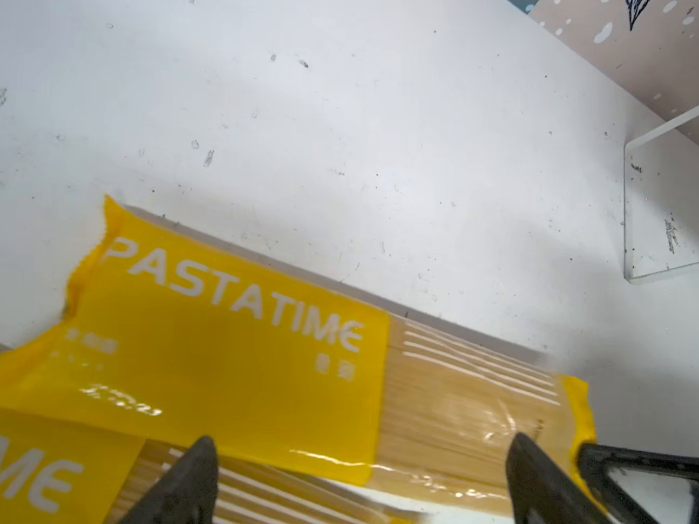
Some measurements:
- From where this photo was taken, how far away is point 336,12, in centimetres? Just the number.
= 30.4
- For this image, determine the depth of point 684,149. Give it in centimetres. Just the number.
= 56.2
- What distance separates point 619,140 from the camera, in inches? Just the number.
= 18.5
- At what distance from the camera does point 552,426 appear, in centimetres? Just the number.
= 23.0
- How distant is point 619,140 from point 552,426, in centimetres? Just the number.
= 42.0
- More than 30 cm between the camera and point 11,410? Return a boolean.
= false
